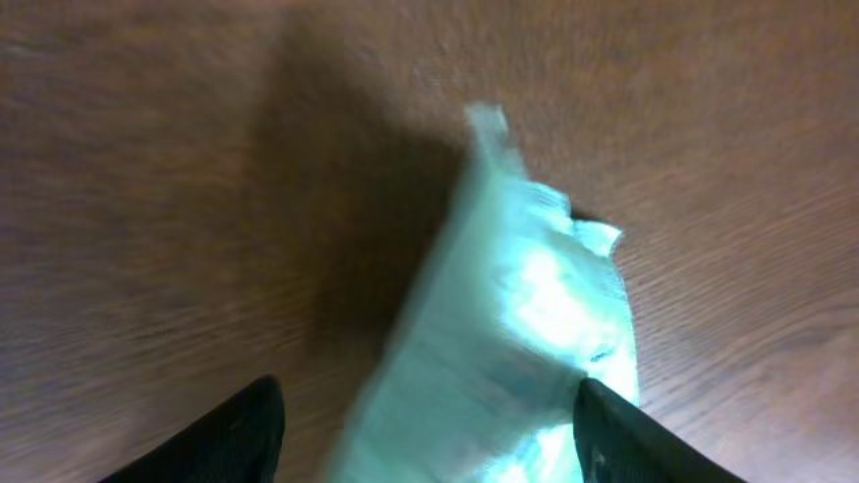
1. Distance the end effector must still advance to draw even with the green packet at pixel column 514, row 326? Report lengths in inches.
Around 0.5 in.
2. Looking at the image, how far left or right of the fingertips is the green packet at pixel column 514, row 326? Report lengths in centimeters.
Right: 2.1 cm.
